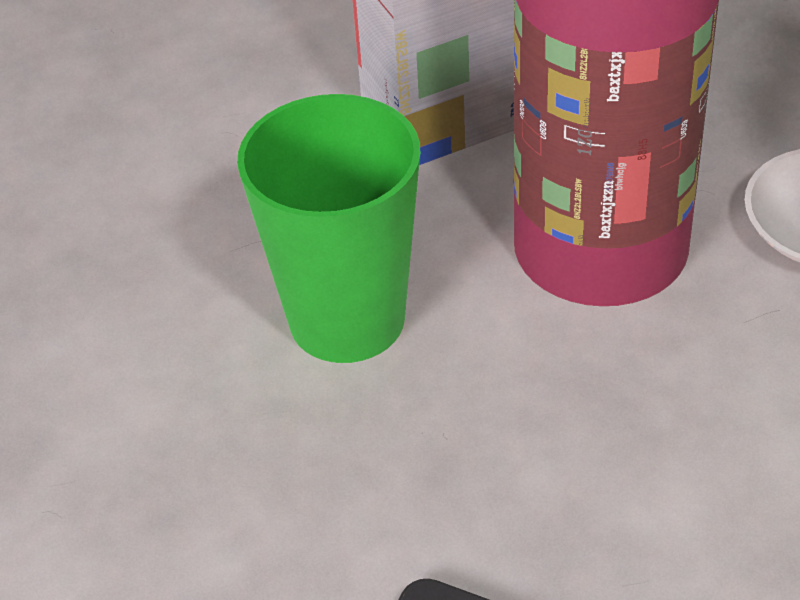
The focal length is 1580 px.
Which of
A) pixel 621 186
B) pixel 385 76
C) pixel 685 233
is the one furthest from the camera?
pixel 385 76

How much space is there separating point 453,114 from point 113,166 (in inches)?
7.36

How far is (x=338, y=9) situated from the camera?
3.092ft

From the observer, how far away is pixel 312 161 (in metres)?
0.738

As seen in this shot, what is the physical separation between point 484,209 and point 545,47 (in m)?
0.161

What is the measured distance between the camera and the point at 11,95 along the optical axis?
903mm

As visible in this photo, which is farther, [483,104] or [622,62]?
[483,104]

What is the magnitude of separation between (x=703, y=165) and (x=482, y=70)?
128 mm

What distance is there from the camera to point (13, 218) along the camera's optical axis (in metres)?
0.832

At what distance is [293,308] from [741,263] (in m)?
0.226

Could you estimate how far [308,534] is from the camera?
0.686 meters

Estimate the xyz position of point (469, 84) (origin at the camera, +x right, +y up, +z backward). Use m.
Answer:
(0.036, 0.112, -0.821)

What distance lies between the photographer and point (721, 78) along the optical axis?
2.891 ft

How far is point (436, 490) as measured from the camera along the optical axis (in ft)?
2.291

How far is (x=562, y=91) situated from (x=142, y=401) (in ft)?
0.797

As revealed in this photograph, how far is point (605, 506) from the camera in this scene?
688mm

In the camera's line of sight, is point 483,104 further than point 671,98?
Yes

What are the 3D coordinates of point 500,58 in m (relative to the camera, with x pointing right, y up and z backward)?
(0.052, 0.125, -0.818)

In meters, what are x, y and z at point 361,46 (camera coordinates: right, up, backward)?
(-0.020, 0.133, -0.830)

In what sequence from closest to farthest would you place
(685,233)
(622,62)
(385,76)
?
(622,62) < (685,233) < (385,76)

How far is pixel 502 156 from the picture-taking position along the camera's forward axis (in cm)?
84.6

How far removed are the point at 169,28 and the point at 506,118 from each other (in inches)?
8.75

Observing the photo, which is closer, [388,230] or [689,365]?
[388,230]
